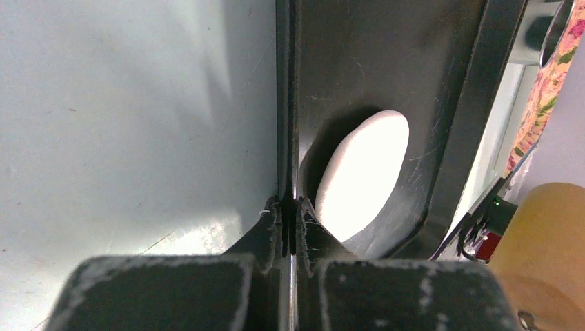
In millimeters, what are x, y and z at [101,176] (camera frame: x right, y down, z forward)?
(-61, 3, 93)

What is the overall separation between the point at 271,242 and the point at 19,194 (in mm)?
71

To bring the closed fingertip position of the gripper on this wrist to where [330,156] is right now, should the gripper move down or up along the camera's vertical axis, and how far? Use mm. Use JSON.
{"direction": "up", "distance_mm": 24}

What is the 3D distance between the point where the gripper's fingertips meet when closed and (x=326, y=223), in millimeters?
39

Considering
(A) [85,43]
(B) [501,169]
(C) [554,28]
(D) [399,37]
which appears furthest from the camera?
(B) [501,169]

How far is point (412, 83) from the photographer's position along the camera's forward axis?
0.202 meters

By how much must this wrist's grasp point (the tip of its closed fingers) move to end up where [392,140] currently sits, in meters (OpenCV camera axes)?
(0.066, -0.036, 0.046)

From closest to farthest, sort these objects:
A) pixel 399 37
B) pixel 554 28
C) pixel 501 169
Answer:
pixel 399 37 → pixel 554 28 → pixel 501 169

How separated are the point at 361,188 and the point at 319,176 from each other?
0.125ft

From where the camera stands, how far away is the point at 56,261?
9.3cm

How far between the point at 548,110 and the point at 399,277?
72.7 centimetres

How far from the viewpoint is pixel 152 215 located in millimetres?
110

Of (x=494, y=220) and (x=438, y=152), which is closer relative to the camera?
(x=438, y=152)

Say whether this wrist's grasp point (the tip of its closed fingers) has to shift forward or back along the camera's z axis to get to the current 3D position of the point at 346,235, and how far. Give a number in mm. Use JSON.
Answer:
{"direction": "forward", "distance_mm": 55}

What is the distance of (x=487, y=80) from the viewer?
0.255 metres

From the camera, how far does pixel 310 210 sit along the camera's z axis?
0.401 ft

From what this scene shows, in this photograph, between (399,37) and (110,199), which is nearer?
(110,199)

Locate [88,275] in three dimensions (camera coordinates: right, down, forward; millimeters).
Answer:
(-24, 13, 34)

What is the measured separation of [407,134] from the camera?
20.7 centimetres

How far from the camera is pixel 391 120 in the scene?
0.184m

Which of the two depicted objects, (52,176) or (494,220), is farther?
(494,220)

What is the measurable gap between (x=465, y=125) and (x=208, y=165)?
0.827ft

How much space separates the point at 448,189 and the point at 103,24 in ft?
1.027

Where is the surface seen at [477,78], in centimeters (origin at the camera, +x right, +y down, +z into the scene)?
(16.0, -7.6, 25.7)

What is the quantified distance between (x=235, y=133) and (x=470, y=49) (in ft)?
0.748

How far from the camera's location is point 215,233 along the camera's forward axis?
0.134 m

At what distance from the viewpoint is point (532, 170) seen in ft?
2.445
